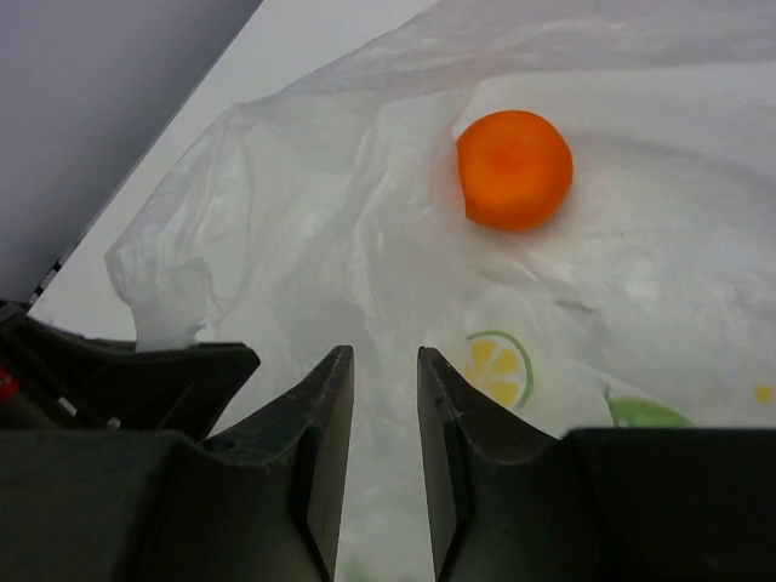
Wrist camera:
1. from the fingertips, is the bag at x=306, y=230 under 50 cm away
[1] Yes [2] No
1
